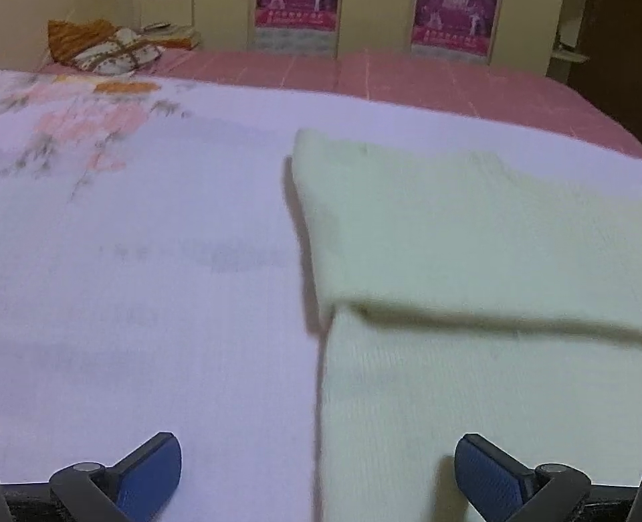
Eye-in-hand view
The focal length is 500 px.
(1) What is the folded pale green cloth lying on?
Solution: A pale lilac floral sheet
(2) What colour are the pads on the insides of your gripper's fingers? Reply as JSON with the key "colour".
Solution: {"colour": "blue"}
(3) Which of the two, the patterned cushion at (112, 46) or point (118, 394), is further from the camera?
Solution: the patterned cushion at (112, 46)
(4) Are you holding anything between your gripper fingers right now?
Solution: No, there is nothing gripped between my fingers.
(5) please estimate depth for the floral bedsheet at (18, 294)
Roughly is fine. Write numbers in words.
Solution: nineteen centimetres
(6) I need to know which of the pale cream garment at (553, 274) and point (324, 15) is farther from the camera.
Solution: point (324, 15)
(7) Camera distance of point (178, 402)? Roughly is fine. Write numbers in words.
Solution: fifteen centimetres
